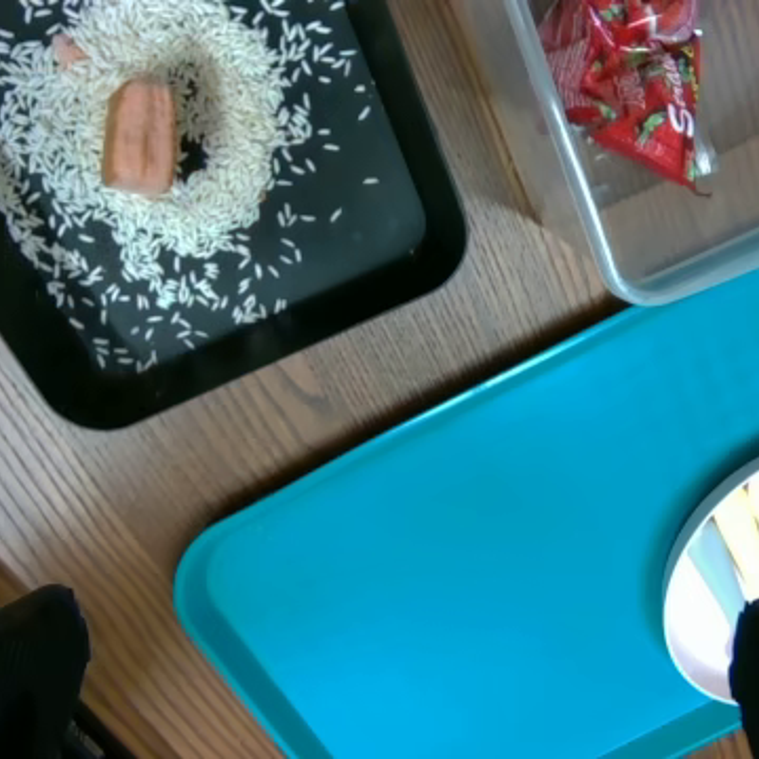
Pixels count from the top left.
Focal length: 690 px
the teal tray at 420,601 ahead of fingertips along the tool axis: 0.22 m
fingertip distance (the black tray at 359,277): 0.24 m
